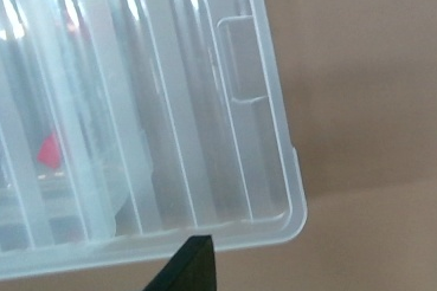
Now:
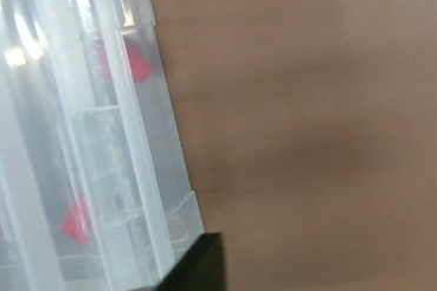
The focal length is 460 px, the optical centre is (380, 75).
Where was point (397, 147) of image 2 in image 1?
[308, 95]
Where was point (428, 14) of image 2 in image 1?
out of view
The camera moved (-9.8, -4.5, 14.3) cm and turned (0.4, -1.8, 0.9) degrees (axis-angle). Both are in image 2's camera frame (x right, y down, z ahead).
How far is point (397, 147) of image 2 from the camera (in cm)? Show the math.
Match in image 1: (308, 95)
Lens distortion: small
Without the rotation = (308, 95) rotated by (-0.4, 1.8, -0.9) degrees = (323, 99)
Shift in x = 323 − 397 = -74 px
Pixels from centre = 323 − 380 = -57 px
Depth = (focal length × move right − pixels from centre × move ahead) ÷ shift = (460 × (-9.8) − (-57) × 14.3) ÷ (-74) = (-4508 − (-815.1)) ÷ (-74) = -3692.9 ÷ (-74) = 49.9 cm
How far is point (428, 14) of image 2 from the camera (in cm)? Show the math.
Match in image 1: out of view, so can't triangulate
Depth ≈ 47.7 cm
